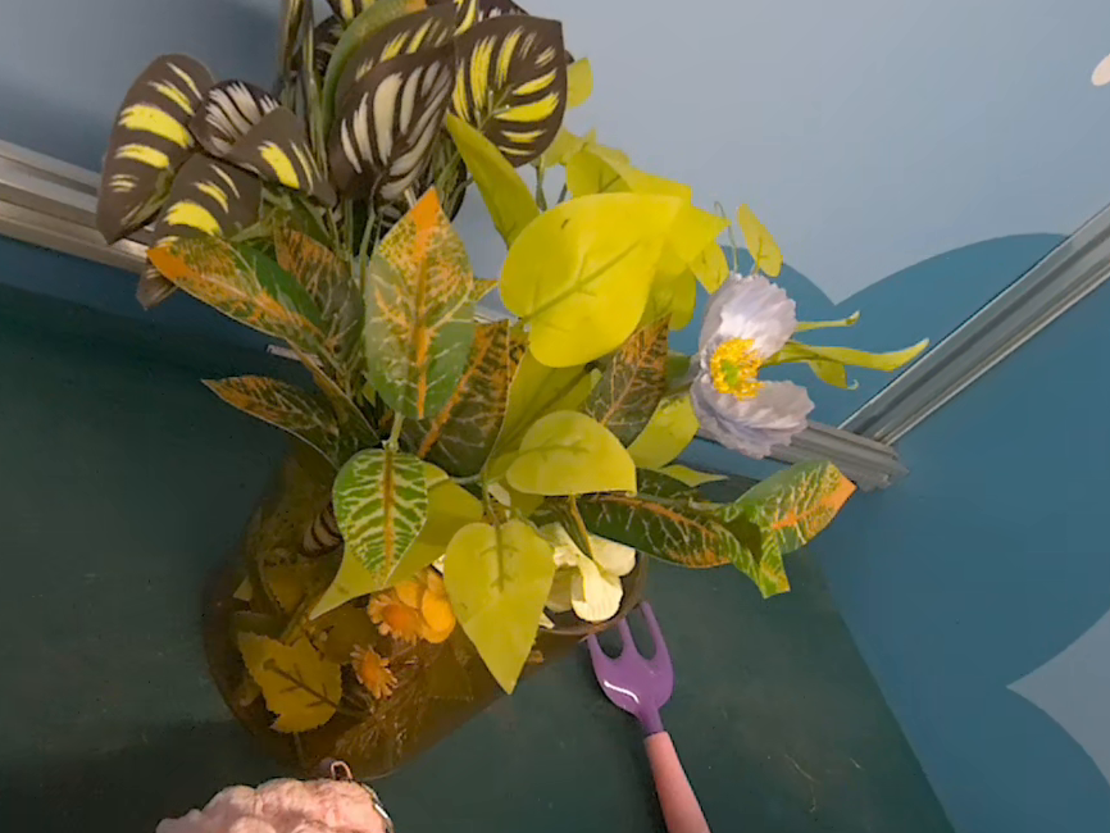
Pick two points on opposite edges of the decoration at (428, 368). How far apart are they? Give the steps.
Physical span: about 27.6 cm
Opposite edges: (206, 622), (620, 151)
Span in the image = sqrt((620 - 206)^2 + (622 - 151)^2) = 627 px
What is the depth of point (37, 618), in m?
0.389
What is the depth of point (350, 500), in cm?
24.2
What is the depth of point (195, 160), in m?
0.251
